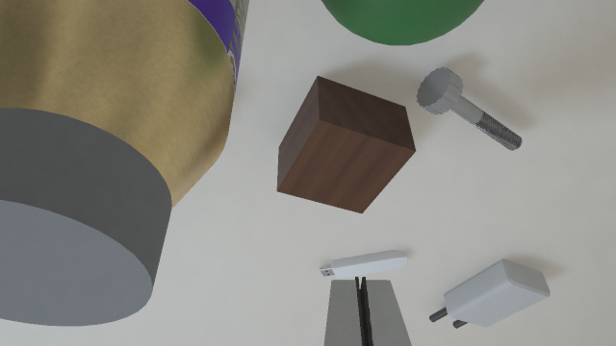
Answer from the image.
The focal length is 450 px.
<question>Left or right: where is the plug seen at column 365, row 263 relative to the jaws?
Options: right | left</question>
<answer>right</answer>
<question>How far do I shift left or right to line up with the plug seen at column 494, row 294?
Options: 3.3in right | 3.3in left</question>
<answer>3.3in right</answer>
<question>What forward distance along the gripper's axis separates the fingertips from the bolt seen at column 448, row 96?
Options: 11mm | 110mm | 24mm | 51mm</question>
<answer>51mm</answer>
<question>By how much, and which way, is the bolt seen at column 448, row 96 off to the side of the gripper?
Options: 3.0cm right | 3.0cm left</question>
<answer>3.0cm right</answer>
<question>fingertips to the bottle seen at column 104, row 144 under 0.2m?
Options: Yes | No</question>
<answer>Yes</answer>
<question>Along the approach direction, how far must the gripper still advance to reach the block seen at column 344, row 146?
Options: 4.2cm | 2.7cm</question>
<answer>4.2cm</answer>
